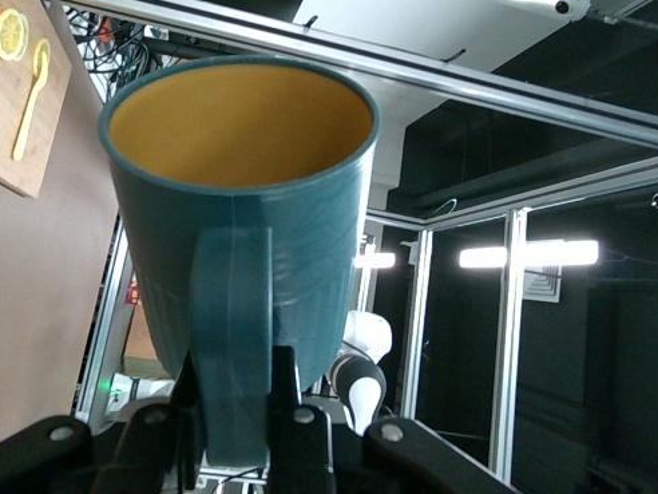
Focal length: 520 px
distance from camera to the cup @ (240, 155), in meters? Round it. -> ~0.19 m
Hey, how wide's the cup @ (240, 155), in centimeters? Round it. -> ~6 cm
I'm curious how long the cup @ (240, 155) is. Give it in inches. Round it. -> ~4 in
